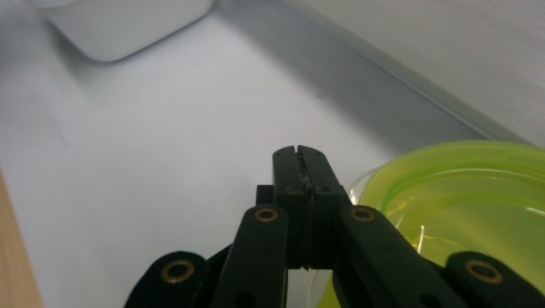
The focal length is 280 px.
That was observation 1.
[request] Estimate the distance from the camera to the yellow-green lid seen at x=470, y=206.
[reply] 12.3cm
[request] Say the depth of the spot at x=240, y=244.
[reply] 6.1cm
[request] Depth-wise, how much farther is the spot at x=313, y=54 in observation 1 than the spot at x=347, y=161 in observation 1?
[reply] 3.8cm
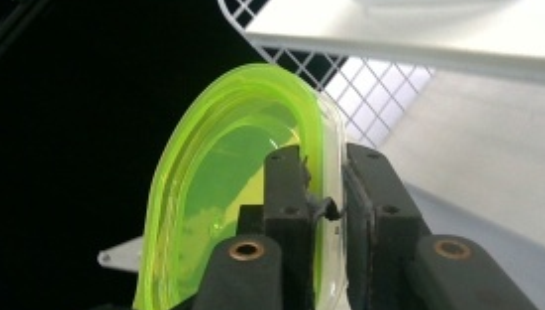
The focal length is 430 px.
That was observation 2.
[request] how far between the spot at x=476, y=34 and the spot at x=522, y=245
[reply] 20.9cm
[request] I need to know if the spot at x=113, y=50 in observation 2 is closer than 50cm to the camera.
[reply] no
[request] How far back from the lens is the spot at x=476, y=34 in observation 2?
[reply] 15.8cm
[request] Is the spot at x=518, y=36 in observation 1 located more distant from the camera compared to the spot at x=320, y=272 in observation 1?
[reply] yes
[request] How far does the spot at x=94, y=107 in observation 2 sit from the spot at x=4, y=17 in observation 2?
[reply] 27.4cm
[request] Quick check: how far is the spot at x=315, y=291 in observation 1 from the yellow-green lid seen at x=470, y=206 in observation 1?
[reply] 7.8cm
